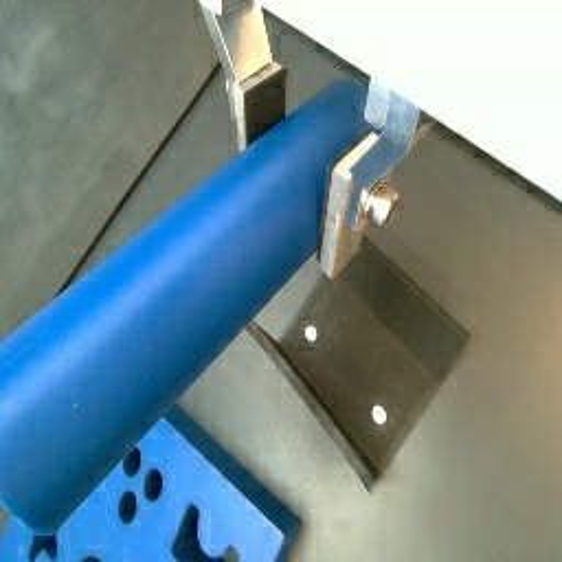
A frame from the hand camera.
| the surface at (473, 380) depth from viewpoint | 0.266 m |
| depth excess of the surface at (451, 205) over the surface at (192, 501) | 0.041 m |
| the surface at (205, 198) / the surface at (473, 380) distance | 0.244 m |
| depth of the surface at (110, 297) | 0.100 m |
| camera range gap the surface at (86, 242) over the surface at (205, 198) | 0.304 m |
